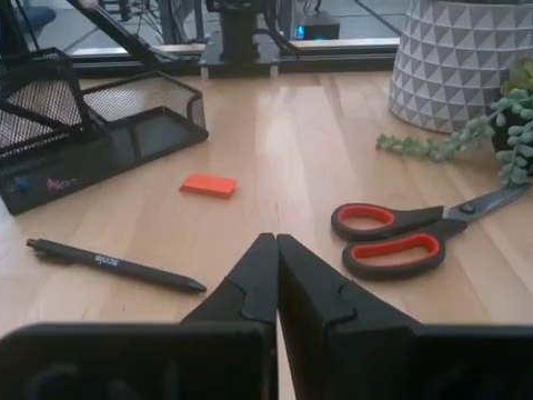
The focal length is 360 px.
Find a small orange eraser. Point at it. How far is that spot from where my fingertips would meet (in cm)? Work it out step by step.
Where the fingertips would meet: pixel (275, 261), depth: about 10.9 cm
Small orange eraser: pixel (201, 183), depth: about 32.3 cm
Ahead = object depth - fingertip depth = 32.3 - 10.9 = 21.4 cm
Right of the fingertips: about -4.5 cm
Down from the fingertips: about -3.3 cm
Distance = sqrt(ahead^2 + right^2 + down^2) = sqrt(21.4^2 + (-4.5)^2 + (-3.3)^2) = 22.1 cm
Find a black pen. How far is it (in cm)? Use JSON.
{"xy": [56, 251], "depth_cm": 26.0}
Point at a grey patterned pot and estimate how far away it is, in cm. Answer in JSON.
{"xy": [465, 39], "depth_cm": 33.1}
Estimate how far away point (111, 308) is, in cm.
22.7
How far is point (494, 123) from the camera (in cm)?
31.3
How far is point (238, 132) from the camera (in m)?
0.414
